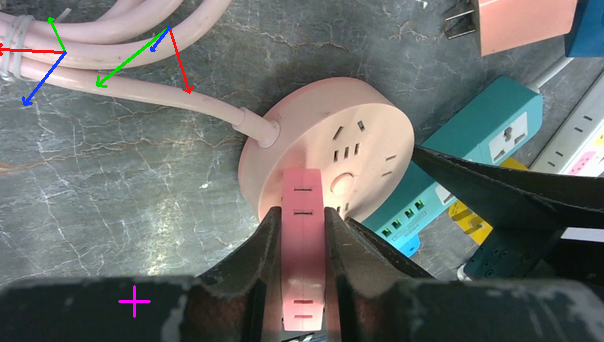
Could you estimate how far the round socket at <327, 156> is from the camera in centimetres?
The camera is 16.1 cm from the round socket at <327, 156>.

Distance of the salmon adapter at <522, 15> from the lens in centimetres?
Estimated at 16.1 cm.

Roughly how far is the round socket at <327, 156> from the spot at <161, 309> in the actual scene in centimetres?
13.3 cm or so.

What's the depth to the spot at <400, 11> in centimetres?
Its depth is about 16.8 cm.

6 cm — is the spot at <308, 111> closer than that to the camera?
no

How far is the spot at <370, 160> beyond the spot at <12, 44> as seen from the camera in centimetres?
Roughly 8.6 cm farther from the camera.

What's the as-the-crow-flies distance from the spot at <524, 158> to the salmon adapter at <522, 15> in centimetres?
Best guess: 23.4 cm.

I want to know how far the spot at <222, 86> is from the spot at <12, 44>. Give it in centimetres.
My estimate is 7.3 cm.

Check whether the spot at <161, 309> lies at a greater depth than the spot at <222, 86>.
no

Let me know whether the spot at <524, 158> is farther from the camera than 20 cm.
yes

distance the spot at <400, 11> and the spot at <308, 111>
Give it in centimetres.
Around 7.5 cm.

